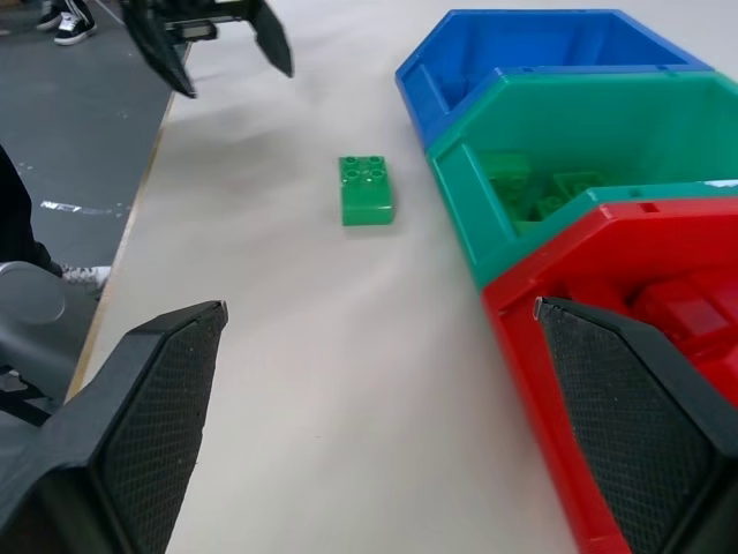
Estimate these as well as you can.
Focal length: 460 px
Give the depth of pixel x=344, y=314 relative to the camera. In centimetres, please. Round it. 24 cm
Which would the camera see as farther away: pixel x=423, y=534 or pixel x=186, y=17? Pixel x=186, y=17
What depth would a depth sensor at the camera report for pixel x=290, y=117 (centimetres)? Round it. 38 cm
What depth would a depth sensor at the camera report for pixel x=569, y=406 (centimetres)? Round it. 9 cm
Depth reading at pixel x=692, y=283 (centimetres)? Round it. 20 cm
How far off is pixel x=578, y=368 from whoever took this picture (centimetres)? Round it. 9 cm
